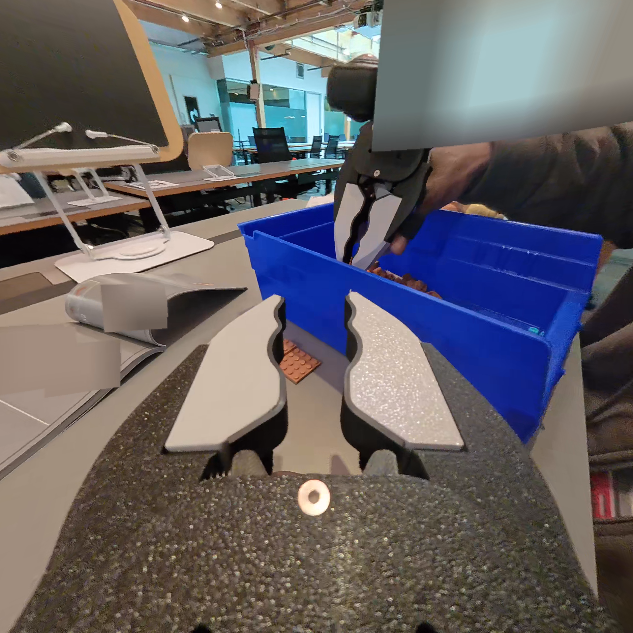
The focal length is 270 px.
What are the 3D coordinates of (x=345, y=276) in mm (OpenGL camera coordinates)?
(22, 30, -199)

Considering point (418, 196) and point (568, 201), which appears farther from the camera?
point (568, 201)

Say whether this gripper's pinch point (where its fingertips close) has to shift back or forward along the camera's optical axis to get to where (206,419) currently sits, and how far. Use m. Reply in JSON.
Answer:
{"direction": "back", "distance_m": 0.076}

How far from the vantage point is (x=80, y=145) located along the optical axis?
416mm

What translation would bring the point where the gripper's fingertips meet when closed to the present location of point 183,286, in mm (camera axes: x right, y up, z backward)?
(-150, 24, -158)

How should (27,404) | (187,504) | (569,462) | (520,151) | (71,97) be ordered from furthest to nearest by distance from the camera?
(71,97), (520,151), (27,404), (569,462), (187,504)

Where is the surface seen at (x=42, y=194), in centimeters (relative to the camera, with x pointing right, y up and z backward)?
(-168.3, 74.9, -162.9)

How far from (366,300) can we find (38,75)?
0.587 m

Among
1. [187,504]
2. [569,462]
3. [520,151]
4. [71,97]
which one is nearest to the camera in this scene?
[187,504]

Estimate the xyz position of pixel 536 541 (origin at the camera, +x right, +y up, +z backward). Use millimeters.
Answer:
(39, -40, -47)

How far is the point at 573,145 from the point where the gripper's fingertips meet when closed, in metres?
0.315

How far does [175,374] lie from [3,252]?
1.887 metres

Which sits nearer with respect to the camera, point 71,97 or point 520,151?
point 520,151

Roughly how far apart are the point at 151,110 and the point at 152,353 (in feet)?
1.613

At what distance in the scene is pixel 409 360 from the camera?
0.283 ft

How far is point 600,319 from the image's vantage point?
0.296 m

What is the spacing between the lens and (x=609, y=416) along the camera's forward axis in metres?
0.215

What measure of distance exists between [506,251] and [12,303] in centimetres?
61.6

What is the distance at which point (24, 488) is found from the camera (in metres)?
0.167

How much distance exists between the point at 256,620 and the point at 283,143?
12.450 ft

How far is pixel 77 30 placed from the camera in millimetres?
399

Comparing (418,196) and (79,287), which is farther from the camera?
(79,287)

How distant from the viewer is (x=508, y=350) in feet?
0.442

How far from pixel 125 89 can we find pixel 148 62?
73 millimetres

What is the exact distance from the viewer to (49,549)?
142 millimetres

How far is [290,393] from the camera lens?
0.227 m

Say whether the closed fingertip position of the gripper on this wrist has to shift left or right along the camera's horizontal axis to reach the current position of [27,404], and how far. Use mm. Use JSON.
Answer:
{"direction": "left", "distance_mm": 231}
